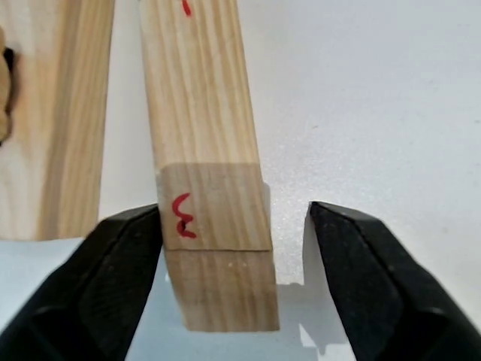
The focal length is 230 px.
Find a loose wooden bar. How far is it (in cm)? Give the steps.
Location: (207, 150)
Endpoints: (155, 171), (258, 159)
Apparent size = √((258 − 155)² + (171 − 159)²) = 104 px
Physical size ≈ 3.9 cm
Distance from the camera = focal length × physical size / apparent size = 230 × 3.9 / 104 = 8.6 cm
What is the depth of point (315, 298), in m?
0.099
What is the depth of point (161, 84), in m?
0.088
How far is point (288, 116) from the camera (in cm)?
10.7
